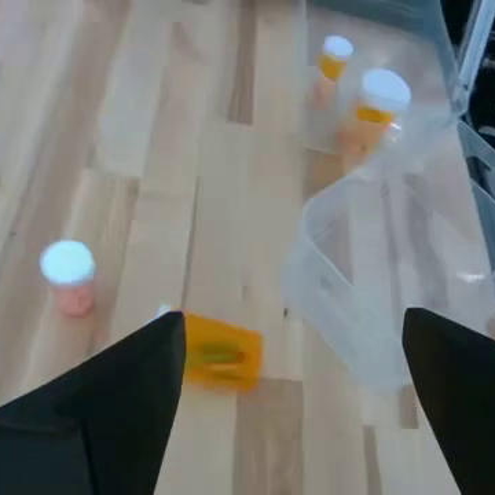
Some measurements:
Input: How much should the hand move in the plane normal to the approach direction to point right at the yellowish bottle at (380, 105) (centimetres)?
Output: Right: 9.5 cm, up: 4.4 cm
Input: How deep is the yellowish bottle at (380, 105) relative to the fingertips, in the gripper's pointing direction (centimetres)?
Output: Approximately 29.3 cm
